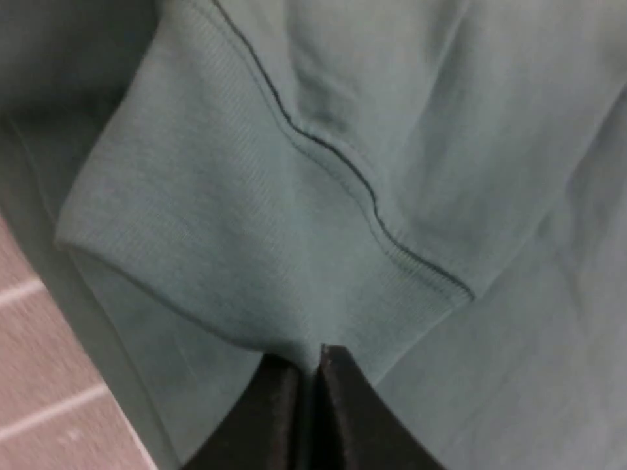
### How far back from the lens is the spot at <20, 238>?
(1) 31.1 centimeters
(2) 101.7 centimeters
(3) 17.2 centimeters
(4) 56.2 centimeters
3

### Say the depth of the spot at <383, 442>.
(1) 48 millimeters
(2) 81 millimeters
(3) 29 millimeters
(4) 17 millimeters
2

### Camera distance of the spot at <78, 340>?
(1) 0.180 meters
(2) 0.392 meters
1

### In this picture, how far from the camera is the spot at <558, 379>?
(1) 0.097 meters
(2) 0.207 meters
2

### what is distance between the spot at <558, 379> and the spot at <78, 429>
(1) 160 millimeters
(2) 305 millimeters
1

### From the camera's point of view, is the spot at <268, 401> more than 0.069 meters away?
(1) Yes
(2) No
1

